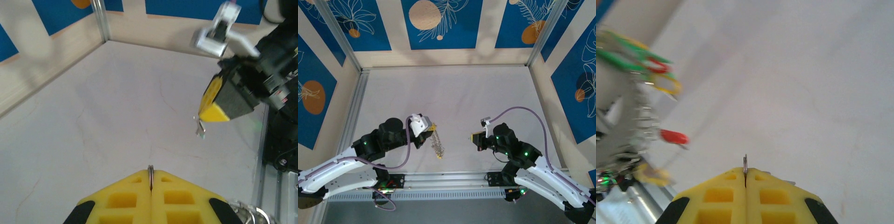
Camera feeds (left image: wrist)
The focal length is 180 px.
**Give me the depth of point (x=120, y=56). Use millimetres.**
774

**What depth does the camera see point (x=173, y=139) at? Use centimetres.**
45.6

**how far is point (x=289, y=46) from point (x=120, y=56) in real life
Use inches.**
25.6

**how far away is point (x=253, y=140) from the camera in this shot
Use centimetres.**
43.2

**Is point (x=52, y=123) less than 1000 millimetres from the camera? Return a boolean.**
true

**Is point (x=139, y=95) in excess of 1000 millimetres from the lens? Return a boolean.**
false

